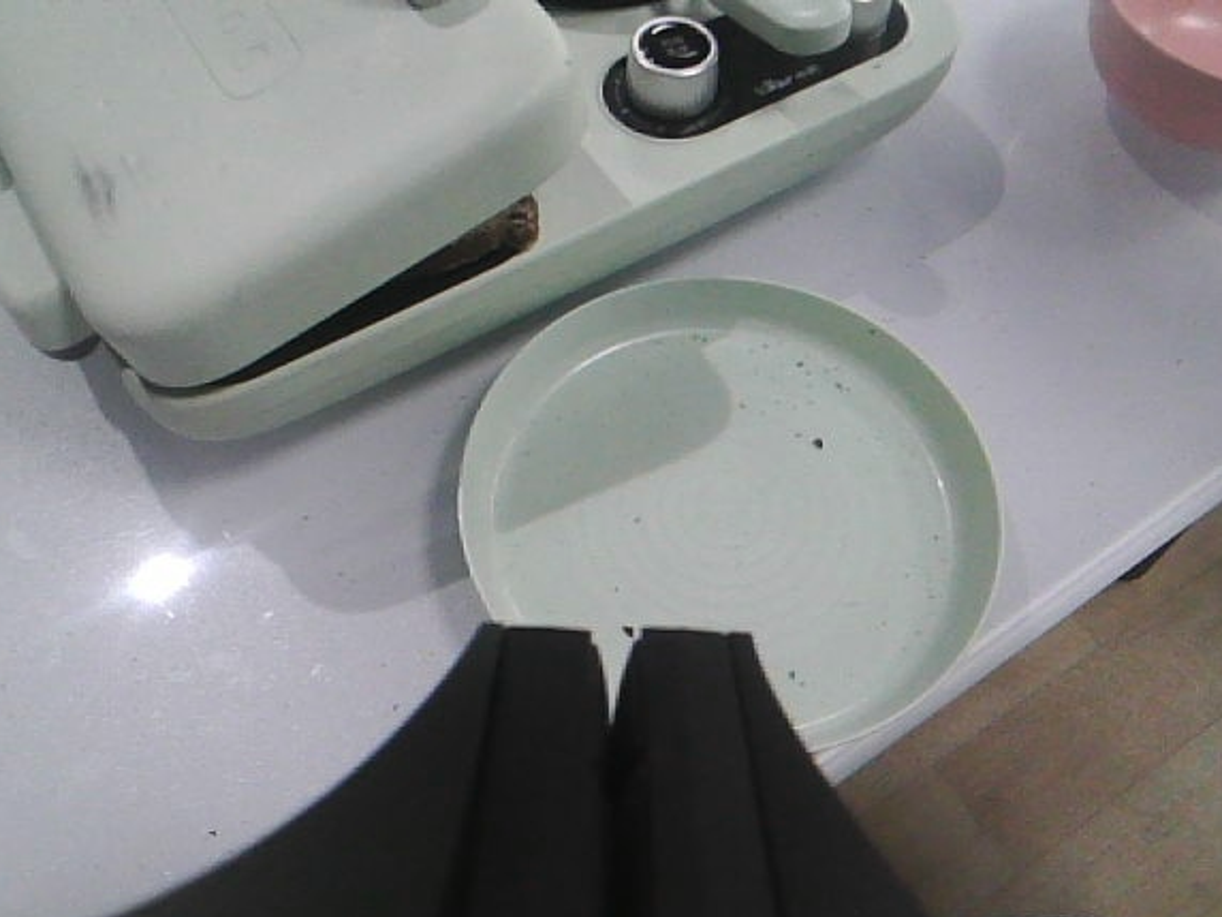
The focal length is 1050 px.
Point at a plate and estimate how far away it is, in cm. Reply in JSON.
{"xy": [716, 454], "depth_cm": 38.3}
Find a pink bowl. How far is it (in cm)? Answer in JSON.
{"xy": [1150, 43], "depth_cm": 41.5}
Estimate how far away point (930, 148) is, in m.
0.471
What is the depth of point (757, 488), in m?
0.376
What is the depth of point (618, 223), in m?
0.370
